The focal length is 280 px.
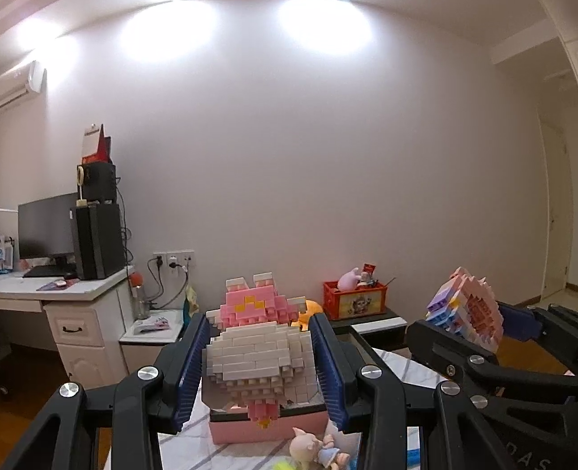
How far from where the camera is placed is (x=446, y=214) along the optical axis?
175.9cm

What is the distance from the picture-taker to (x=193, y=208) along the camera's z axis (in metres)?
1.455

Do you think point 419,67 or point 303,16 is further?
point 419,67

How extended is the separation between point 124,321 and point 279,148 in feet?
4.121

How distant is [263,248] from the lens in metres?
1.545

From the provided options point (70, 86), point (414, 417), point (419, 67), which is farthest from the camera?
point (419, 67)

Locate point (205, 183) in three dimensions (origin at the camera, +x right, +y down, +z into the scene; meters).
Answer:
(-0.455, -0.287, 1.456)

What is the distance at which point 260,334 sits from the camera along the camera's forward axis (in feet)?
0.307

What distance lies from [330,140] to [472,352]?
160.1cm

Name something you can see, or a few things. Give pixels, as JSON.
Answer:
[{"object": "pink box", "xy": [270, 432]}]

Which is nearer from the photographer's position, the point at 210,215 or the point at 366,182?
the point at 210,215

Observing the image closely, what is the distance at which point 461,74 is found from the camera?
1713mm

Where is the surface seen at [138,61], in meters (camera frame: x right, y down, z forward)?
(-0.914, -1.134, 1.304)

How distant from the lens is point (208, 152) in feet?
4.737

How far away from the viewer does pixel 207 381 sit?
0.088 meters

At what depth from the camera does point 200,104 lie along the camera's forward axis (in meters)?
1.410

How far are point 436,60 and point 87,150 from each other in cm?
250.7

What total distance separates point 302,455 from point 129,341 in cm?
115.4
